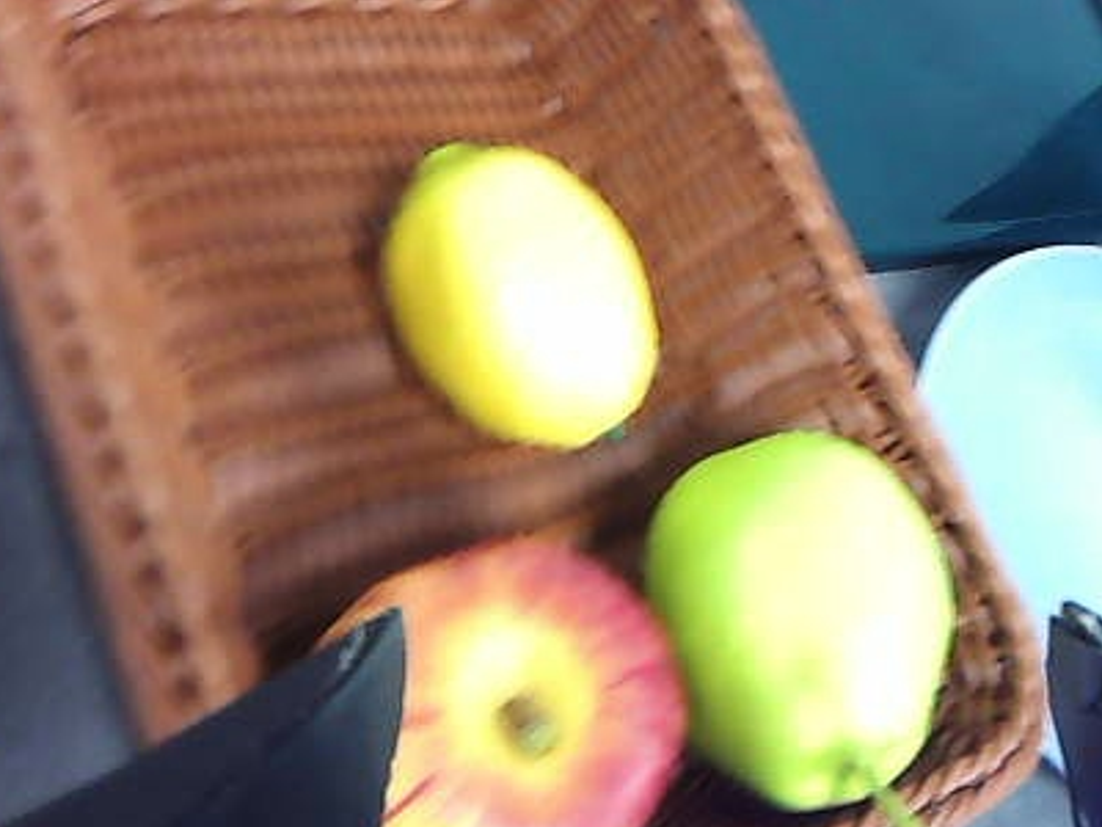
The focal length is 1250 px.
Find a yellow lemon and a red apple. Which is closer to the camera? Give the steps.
Yellow lemon: pixel (516, 293), depth ≈ 28.2 cm
Red apple: pixel (516, 729), depth ≈ 22.8 cm
Comparison: 22.8 < 28.2
Closer: red apple
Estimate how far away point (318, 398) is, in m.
0.302
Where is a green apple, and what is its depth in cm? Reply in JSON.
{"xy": [803, 613], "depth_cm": 26.2}
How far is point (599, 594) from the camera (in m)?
0.244
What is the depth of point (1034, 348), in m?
0.449
